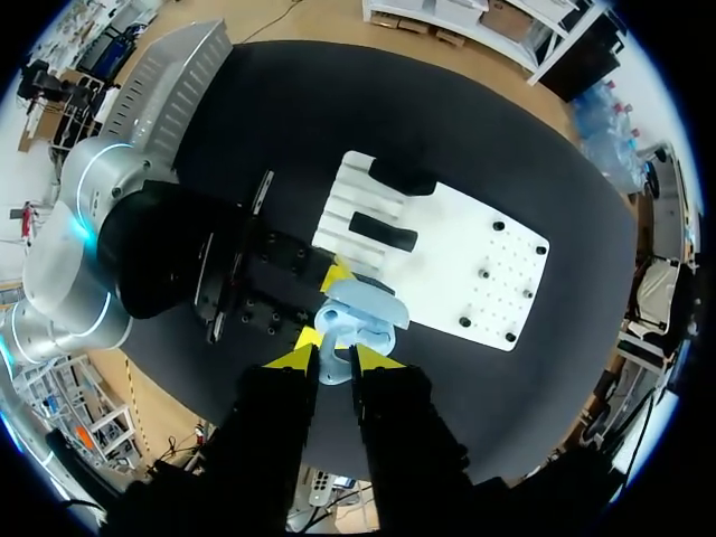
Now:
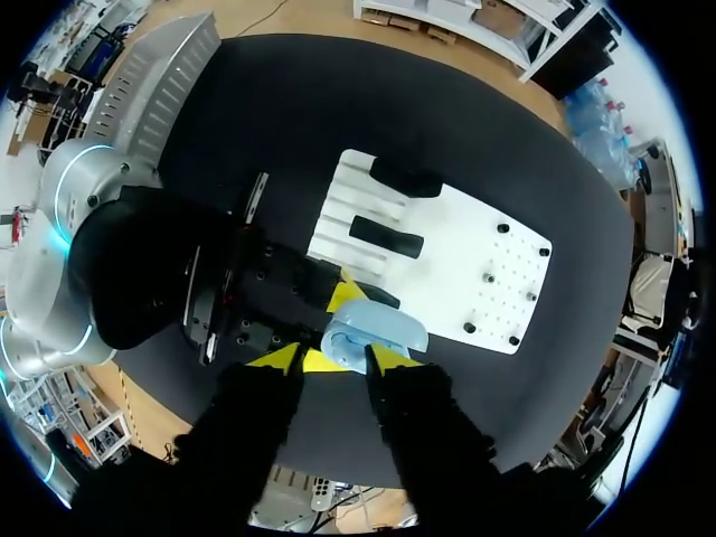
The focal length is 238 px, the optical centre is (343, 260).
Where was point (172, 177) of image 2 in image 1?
[186, 174]
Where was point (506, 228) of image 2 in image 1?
[501, 226]
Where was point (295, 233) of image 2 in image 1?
[300, 226]
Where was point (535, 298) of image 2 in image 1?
[531, 295]
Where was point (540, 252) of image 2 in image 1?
[537, 250]
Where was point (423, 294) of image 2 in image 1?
[419, 287]
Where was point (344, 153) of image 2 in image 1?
[346, 155]
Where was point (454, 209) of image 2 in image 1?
[450, 207]
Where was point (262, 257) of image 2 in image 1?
[266, 243]
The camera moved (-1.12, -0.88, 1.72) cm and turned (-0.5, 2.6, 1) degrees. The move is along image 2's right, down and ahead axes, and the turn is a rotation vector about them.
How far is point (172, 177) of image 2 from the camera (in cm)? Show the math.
Same point in image 1: (186, 174)
Lens distortion: too large to triangulate
Depth ≈ 24.7 cm
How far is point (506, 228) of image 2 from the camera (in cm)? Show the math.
Same point in image 1: (501, 226)
Lens distortion: too large to triangulate
Depth ≈ 22.1 cm
